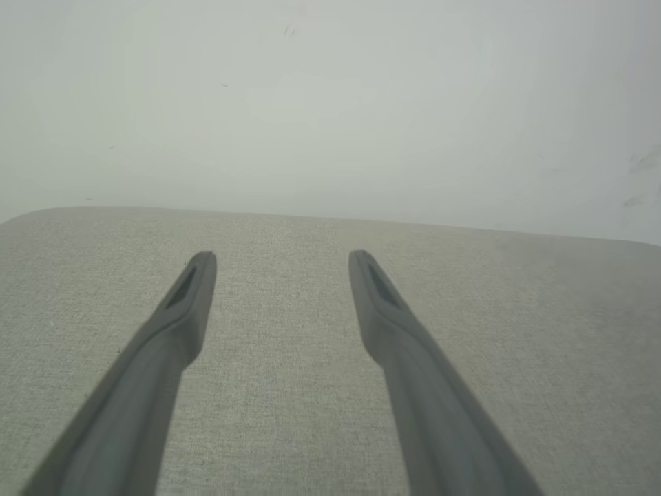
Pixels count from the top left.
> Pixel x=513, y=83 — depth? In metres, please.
0.616 m.
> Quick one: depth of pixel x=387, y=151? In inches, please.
25.6 in.
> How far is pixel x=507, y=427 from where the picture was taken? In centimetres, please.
24.5 cm.
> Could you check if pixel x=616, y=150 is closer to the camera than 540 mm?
No.
